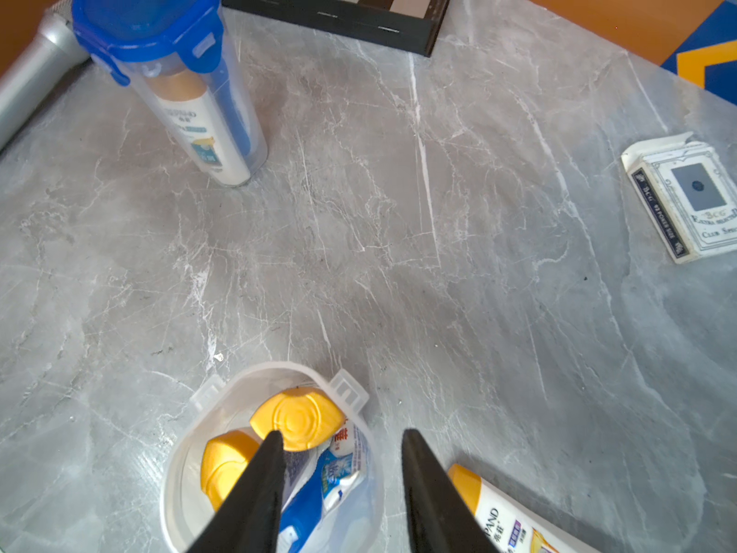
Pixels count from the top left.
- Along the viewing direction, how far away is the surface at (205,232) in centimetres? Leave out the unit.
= 28.4
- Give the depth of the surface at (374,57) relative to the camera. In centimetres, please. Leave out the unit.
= 34.9
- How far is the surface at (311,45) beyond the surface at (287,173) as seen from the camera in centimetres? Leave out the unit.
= 4.7
